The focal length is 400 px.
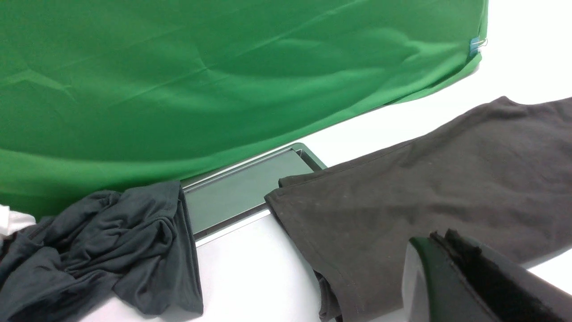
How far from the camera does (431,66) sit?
734mm

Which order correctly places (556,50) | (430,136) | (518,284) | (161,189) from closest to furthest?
(518,284), (161,189), (430,136), (556,50)

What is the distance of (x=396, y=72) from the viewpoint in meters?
0.708

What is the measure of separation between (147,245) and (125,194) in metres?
0.082

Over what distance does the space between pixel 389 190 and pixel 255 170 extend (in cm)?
20.2

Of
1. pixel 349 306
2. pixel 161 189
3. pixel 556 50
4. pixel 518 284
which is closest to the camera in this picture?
pixel 518 284

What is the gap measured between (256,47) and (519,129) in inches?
16.31

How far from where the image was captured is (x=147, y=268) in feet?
1.568

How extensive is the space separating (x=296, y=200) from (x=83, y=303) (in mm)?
279

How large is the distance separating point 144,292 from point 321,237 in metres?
0.217

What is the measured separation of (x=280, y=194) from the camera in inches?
22.05

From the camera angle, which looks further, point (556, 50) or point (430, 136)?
point (556, 50)

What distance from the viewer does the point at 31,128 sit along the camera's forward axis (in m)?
0.485

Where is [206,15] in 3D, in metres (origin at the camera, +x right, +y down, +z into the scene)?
(-0.102, -0.191, 0.514)

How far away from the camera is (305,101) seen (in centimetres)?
64.5

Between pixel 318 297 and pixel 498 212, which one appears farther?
pixel 498 212

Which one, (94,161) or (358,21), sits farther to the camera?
(358,21)

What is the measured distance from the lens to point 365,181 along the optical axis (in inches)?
22.42

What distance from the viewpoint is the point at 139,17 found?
47.9 cm

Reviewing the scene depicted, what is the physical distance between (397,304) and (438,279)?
1.175 feet

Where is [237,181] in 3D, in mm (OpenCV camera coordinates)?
(-75, 23, 605)

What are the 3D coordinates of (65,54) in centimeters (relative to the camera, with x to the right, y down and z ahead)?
(-25.4, -12.8, 46.3)

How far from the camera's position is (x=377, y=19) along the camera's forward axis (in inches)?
25.07
